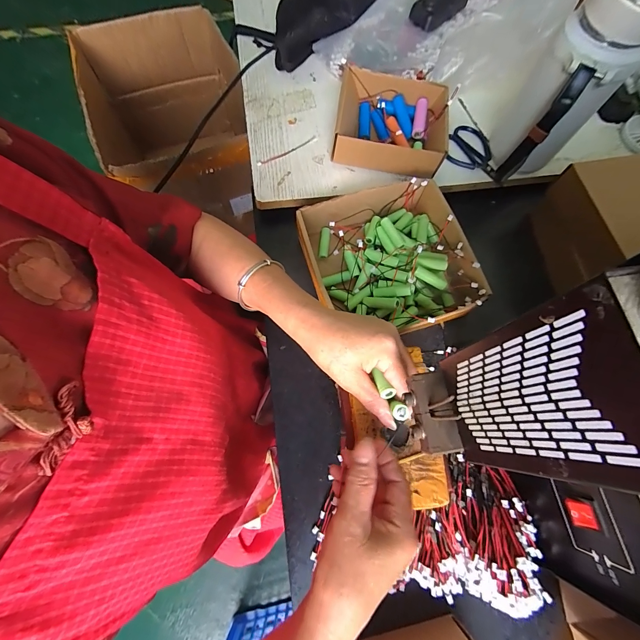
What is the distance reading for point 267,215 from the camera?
1.651 feet

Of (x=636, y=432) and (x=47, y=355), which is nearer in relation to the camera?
(x=636, y=432)

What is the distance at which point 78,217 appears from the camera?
211 millimetres

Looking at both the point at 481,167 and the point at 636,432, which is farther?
the point at 481,167

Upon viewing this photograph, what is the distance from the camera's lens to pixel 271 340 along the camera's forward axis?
435 millimetres

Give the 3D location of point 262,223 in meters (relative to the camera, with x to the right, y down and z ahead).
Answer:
(-0.093, -0.155, 0.509)

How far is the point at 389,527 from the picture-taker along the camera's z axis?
0.737 ft

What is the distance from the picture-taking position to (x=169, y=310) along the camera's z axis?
24.8 cm

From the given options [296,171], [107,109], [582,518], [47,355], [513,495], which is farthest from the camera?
[107,109]

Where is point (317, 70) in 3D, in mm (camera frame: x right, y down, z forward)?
(-4, -445, 562)

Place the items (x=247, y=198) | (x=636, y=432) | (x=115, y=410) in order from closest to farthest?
(x=636, y=432), (x=115, y=410), (x=247, y=198)

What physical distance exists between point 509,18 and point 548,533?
0.659m

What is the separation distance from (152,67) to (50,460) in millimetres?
891

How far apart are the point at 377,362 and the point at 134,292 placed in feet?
0.636

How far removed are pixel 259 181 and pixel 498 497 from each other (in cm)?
50.7

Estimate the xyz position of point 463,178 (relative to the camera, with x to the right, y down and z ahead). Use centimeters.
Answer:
(22.7, -22.4, 50.0)

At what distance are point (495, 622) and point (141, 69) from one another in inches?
44.84

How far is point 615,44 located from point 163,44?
0.809 m

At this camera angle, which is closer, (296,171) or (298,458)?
(298,458)

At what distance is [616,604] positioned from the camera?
0.777 ft

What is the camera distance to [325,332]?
26.9 cm

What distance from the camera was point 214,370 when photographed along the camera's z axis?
10.92 inches

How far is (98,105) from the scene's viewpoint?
726 millimetres
